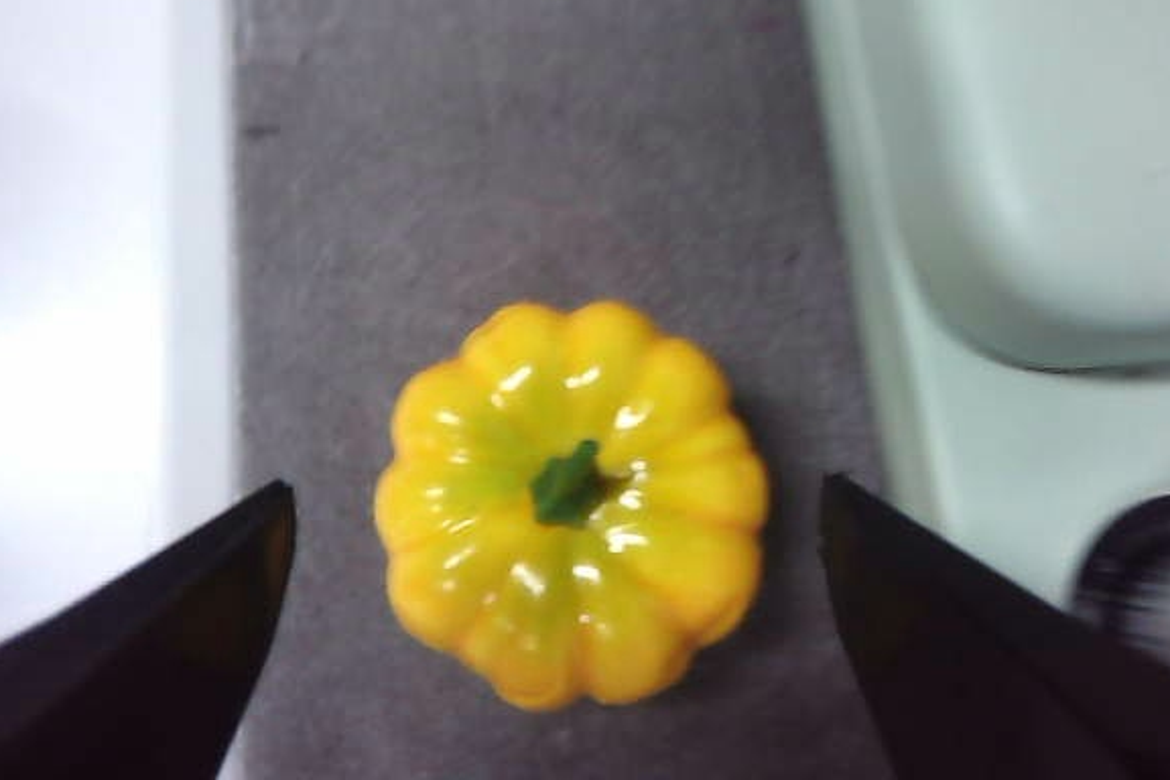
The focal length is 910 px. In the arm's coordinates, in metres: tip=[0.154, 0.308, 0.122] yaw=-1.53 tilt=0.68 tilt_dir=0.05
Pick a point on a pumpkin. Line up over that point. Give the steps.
Pumpkin: pixel (573, 500)
Spot straight below the gripper: (560, 527)
Offset right in the picture ≈ 0.002 m
Offset up in the picture ≈ 0.005 m
Picture right, in the arm's axes = (cos(yaw), sin(yaw)) = (cos(-1.53), sin(-1.53)) = (0.041, -0.999)
Picture up, in the arm's axes = (-sin(yaw), cos(yaw)) = (0.999, 0.041)
Move = offset right × picture right + offset up × picture up = 0.002 × (0.041, -0.999) + 0.005 × (0.999, 0.041) = (0.005, -0.002) m
Goal = tip + move = (0.154, 0.308) + (0.005, -0.002) = (0.159, 0.306) m
Length of the move = √(0.005² + (-0.002)²) = 0.005 m
Lined up before the move (within 0.02 m)? 0.005 < 0.02, so yes
